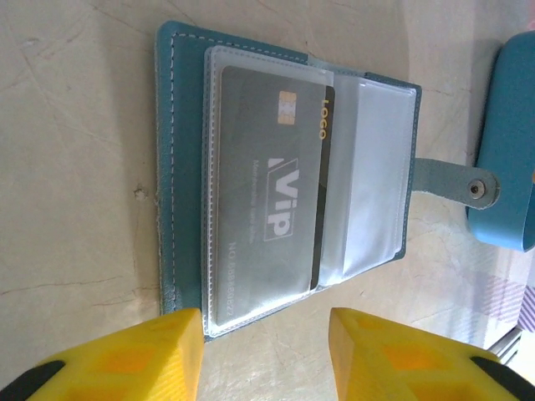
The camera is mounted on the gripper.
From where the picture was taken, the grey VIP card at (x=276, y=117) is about 11.2 centimeters away.
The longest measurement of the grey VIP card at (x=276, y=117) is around 8.5 centimeters.
